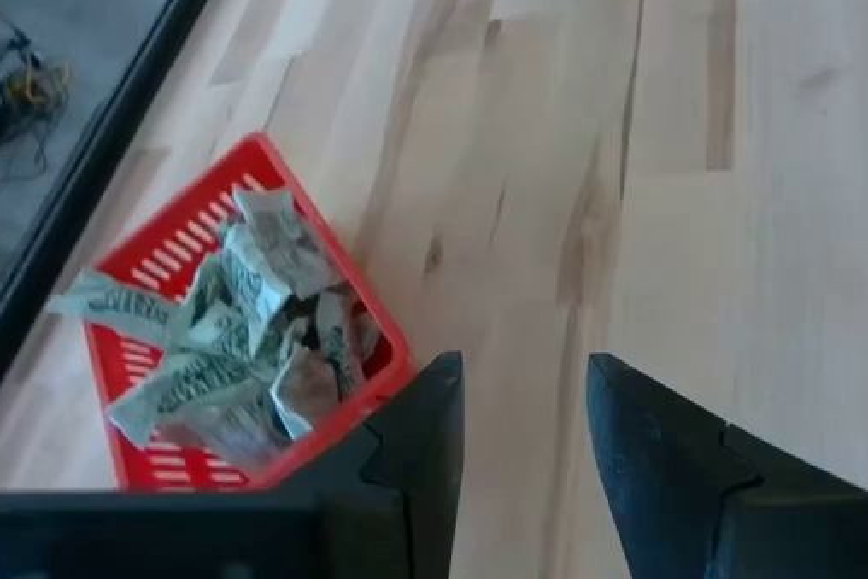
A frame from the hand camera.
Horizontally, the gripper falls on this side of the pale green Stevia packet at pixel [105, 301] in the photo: right
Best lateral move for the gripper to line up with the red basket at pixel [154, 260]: left.
